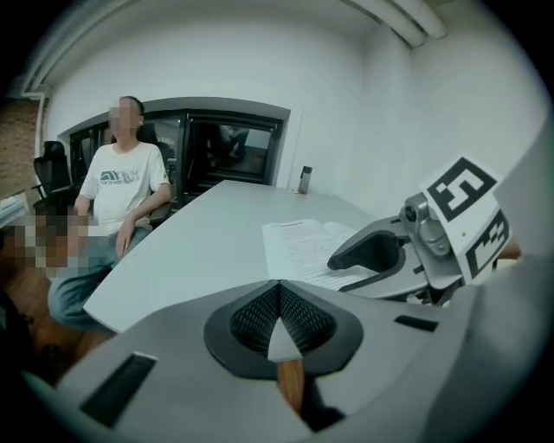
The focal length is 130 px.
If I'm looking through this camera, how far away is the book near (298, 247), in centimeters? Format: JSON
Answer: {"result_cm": 28.1}
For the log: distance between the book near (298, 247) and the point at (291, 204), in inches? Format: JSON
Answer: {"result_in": 14.3}
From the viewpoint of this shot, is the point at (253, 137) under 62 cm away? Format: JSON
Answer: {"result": false}
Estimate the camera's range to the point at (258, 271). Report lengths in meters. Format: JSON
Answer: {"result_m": 0.214}
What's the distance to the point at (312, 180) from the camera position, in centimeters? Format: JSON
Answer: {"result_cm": 106.9}
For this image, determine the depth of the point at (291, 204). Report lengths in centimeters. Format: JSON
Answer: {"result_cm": 62.0}
